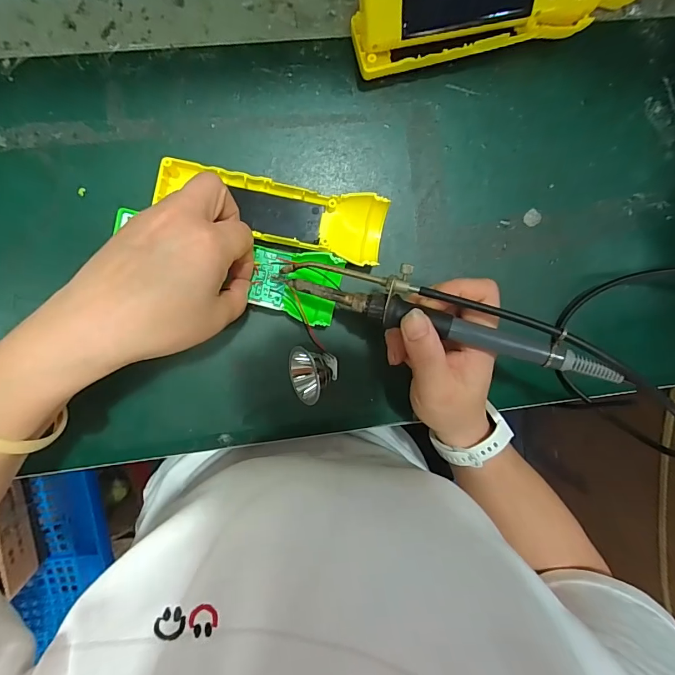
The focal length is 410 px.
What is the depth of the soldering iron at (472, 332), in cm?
25.0
